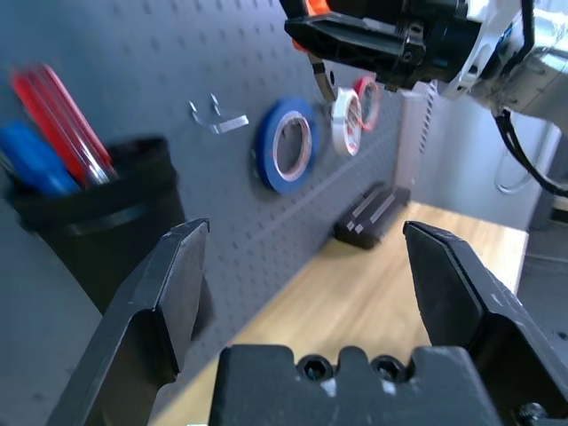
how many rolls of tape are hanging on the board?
there are three rolls of tape on the board.
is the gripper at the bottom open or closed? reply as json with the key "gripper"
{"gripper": "open"}
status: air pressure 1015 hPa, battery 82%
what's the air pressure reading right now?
the air pressure is 1015 hPa.
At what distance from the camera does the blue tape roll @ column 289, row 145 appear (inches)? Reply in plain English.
Roughly 17.7 in from the viewpoint.
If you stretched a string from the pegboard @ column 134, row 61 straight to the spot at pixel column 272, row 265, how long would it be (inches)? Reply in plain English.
Best guess: 12.4 in.
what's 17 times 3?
it's 51
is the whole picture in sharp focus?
no, parts of it are blurry, like the cup on the left.
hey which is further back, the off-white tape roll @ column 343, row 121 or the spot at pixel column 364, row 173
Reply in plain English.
The spot at pixel column 364, row 173, it's more distant.
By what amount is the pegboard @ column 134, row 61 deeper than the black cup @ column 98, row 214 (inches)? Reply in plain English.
3.7 in farther.
